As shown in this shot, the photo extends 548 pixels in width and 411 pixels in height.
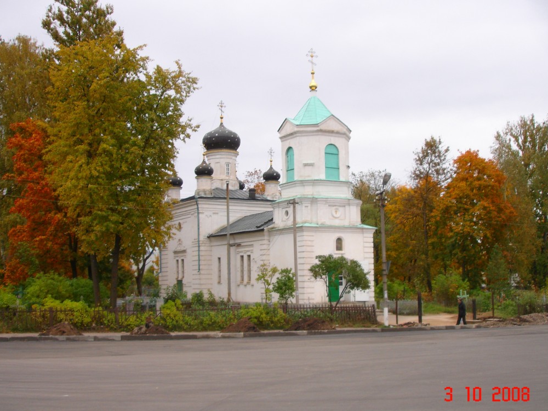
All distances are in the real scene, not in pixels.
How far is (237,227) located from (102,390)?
104ft

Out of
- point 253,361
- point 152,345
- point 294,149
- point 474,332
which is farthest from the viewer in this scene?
point 294,149

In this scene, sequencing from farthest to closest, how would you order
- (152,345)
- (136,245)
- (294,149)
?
(294,149) → (136,245) → (152,345)

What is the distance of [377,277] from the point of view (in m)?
50.0

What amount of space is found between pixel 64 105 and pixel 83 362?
56.3ft

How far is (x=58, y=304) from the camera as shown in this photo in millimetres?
23427

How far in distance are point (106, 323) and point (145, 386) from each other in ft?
43.6

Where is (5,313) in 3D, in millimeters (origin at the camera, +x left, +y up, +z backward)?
(9805, -3929, -22700)

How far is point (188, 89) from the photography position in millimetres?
29434

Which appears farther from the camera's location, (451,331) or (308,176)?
(308,176)

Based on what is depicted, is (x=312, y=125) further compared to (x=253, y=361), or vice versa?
(x=312, y=125)

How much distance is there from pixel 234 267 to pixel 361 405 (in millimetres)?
32311

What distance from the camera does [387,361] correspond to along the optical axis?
44.8ft

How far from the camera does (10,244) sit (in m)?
33.9

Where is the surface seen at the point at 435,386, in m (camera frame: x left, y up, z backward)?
(-2.69, -3.00, -10.22)

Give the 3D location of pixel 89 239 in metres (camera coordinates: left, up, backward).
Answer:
(8.15, -1.51, -27.46)

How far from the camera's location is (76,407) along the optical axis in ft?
28.9

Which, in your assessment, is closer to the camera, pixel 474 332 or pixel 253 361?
pixel 253 361

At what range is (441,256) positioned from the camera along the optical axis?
43.1 m

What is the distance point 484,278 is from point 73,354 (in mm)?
33642

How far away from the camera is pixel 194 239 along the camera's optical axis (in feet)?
146

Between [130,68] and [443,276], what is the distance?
22.1m

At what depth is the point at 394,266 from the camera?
170 ft
